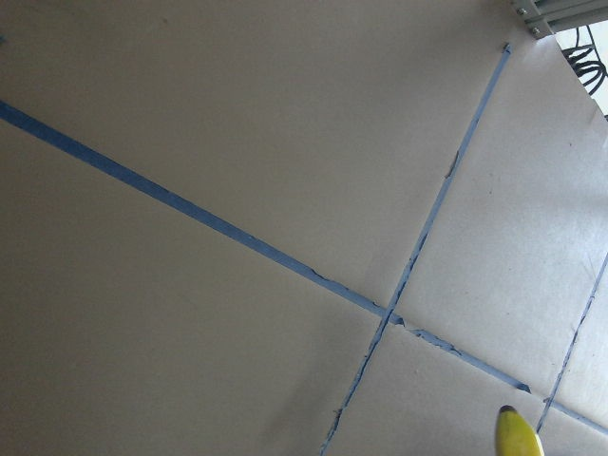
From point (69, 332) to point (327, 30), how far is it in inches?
12.26

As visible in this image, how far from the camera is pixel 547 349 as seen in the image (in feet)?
2.11

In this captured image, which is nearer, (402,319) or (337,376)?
(337,376)

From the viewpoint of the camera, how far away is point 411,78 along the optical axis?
43.6cm

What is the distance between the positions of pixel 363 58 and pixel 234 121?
5.58 inches

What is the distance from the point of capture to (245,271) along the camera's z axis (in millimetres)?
370

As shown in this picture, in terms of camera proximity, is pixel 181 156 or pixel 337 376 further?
pixel 337 376

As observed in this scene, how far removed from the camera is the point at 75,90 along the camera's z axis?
28.8 centimetres

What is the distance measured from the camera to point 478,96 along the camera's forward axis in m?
0.49

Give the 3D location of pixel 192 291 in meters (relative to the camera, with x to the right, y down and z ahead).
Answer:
(-0.088, 0.048, 0.348)

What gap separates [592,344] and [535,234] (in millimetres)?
276

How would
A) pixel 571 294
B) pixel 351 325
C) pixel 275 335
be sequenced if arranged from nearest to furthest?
pixel 275 335 → pixel 351 325 → pixel 571 294

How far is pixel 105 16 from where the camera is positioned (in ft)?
0.95

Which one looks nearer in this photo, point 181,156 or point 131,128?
point 131,128

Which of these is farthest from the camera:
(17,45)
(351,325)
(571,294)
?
(571,294)

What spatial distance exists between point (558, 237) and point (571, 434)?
35.4 cm

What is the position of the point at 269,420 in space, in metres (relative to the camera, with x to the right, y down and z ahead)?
(-0.032, 0.173, 0.403)

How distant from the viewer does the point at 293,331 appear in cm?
40.3

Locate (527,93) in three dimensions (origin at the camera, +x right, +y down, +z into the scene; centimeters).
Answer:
(27.2, -16.7, 53.7)

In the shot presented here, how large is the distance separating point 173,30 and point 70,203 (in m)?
0.14

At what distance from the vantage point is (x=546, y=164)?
1.897 feet

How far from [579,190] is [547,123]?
0.13 meters

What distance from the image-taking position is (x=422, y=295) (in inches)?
19.22
